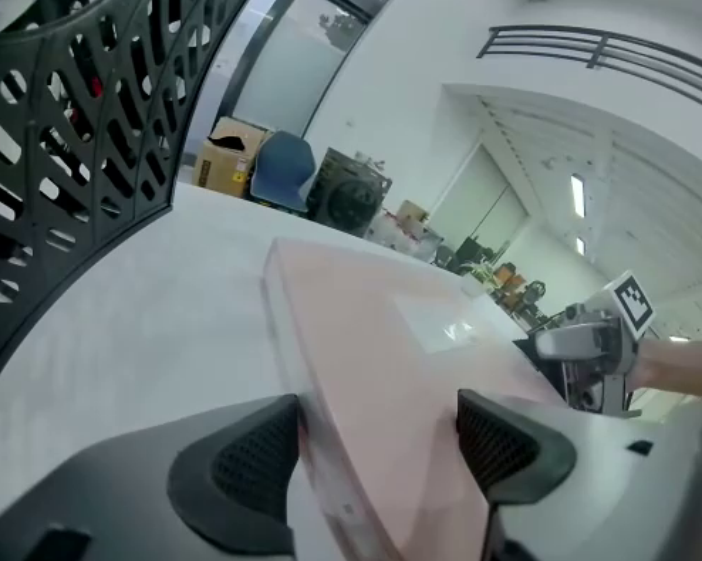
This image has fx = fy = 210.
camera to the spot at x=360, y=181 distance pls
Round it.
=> 1.9 m
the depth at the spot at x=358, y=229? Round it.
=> 2.2 m
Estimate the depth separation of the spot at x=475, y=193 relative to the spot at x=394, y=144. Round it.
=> 1.1 m
